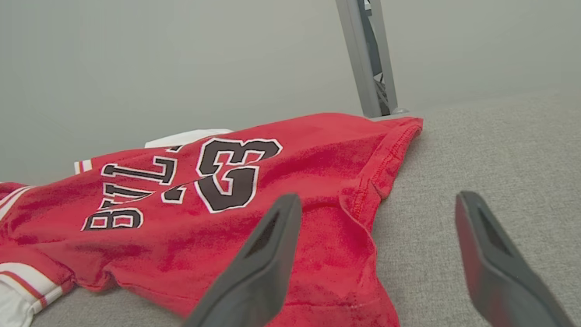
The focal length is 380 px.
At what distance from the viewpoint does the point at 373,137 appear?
0.31 metres

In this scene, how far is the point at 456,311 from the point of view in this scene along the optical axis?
0.615ft

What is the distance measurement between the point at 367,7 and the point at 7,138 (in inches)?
31.25

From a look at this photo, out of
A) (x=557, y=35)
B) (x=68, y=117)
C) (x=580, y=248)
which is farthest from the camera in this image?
(x=68, y=117)

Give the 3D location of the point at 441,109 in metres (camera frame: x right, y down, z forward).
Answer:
(0.164, -0.058, 0.402)

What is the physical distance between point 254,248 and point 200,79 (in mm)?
710

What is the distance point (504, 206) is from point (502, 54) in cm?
49.9

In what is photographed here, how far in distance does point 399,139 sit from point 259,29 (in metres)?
0.46

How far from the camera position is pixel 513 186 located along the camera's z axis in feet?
0.81

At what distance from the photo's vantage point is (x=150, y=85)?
0.79 metres

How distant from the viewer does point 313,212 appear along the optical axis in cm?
24.5

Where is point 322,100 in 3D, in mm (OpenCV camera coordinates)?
(61, -119, 732)

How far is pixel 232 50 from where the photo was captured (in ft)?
2.34

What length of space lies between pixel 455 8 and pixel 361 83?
210 mm

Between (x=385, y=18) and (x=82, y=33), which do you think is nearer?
(x=385, y=18)

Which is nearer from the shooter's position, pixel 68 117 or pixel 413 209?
pixel 413 209

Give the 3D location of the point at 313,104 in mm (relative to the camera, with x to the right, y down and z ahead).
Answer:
(44, -110, 738)

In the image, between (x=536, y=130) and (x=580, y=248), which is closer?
(x=580, y=248)

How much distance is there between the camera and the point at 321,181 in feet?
0.94

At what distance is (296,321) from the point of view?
202 millimetres

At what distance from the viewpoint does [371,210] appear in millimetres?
237

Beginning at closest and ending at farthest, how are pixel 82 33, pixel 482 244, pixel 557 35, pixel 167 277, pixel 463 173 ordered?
pixel 482 244 → pixel 167 277 → pixel 463 173 → pixel 557 35 → pixel 82 33

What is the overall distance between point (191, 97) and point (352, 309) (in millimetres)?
669
